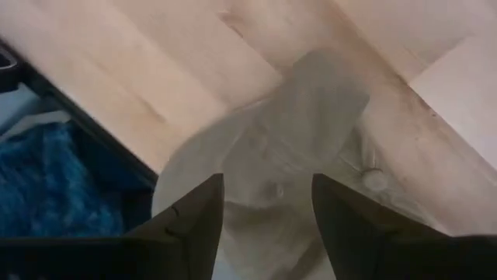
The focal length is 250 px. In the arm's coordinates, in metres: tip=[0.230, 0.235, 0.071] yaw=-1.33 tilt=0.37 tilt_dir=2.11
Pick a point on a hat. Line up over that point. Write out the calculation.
Hat: pixel (304, 117)
Spot straight below the gripper: (299, 125)
Error right in the picture: about 0.002 m
Error up in the picture: about 0.006 m
Picture right, in the arm's axes = (cos(yaw), sin(yaw)) = (cos(-1.33), sin(-1.33)) = (0.238, -0.971)
Picture up, in the arm's axes = (-sin(yaw), cos(yaw)) = (0.971, 0.238)
Move = error right * picture right + error up * picture up = 0.002 * (0.238, -0.971) + 0.006 * (0.971, 0.238) = (0.006, -0.001) m
New position = tip + move = (0.230, 0.235) + (0.006, -0.001) = (0.236, 0.234) m
Length of the move = sqrt(0.006^2 + (-0.001)^2) = 0.006 m
Already lined up (within 0.02 m)? 0.006 < 0.02, so yes
